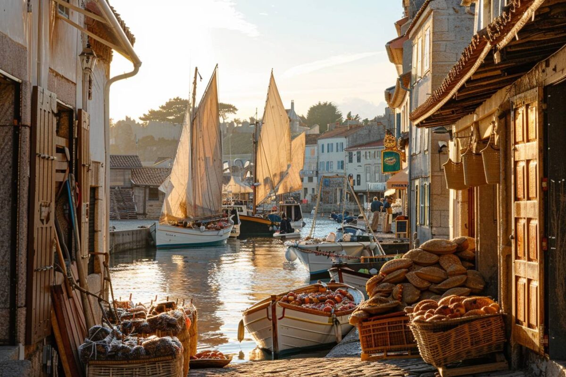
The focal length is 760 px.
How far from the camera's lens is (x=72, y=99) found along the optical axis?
32.4 feet

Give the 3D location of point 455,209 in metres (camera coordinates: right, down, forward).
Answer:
(3.11, 0.38, 13.67)

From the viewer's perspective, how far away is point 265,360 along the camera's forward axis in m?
14.7

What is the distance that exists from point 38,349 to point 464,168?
601 centimetres

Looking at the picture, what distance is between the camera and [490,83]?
8844mm

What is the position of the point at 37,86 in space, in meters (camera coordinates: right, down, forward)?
(-2.47, -1.02, 7.63)

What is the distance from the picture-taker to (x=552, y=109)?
7.58m

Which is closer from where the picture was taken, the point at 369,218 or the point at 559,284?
the point at 559,284

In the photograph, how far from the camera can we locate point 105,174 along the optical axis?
12875 mm

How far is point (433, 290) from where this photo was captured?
1093cm

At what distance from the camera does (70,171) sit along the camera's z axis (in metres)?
9.60

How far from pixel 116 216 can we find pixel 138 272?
33.9 meters

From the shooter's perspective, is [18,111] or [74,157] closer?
[18,111]

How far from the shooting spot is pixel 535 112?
305 inches

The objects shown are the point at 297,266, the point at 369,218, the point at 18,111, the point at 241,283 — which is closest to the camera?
the point at 18,111

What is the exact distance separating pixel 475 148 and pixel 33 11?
6.15m

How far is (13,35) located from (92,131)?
4.96m

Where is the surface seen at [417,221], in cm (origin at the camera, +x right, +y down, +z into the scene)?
(445, 108, 2508)

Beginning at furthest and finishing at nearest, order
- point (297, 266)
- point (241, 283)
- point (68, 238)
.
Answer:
point (297, 266) → point (241, 283) → point (68, 238)

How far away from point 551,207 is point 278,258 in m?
31.3

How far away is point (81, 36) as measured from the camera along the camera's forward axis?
419 inches

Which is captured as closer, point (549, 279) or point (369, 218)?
point (549, 279)

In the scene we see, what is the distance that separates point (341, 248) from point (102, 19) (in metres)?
20.7
